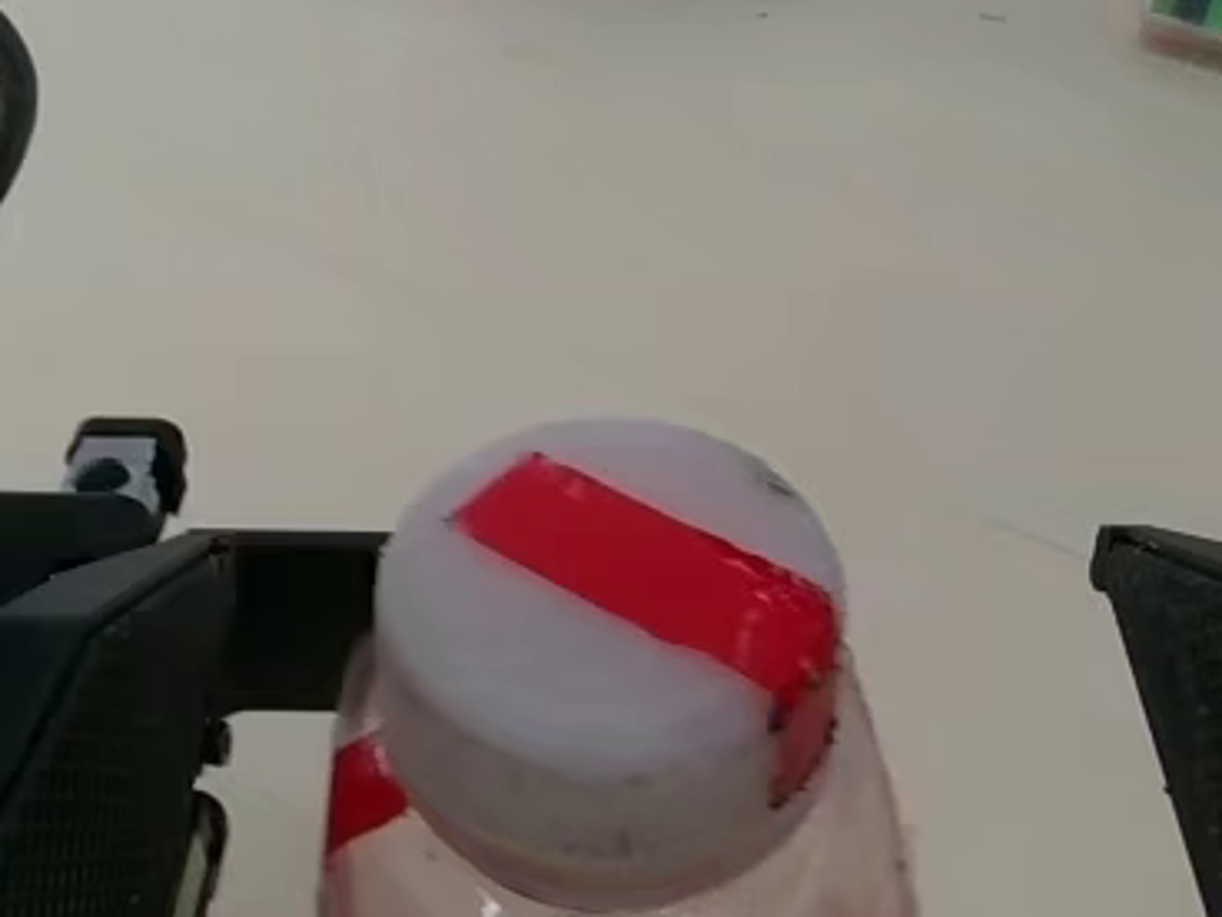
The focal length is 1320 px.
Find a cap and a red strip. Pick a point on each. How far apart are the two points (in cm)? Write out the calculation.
Cap: pixel (609, 593), depth: about 9.6 cm
Red strip: pixel (698, 593), depth: about 9.5 cm
Difference in the image plane: about 0.6 cm
Depth difference = 9.6 - 9.5 = 0.1 cm
Distance = sqrt(difference in the image plane^2 + depth difference^2) = sqrt(0.6^2 + 0.1^2) = 0.6 cm
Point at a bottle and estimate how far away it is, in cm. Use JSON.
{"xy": [609, 752], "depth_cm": 8.9}
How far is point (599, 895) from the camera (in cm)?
9.7
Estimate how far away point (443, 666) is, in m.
0.09
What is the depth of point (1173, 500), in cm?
34.4
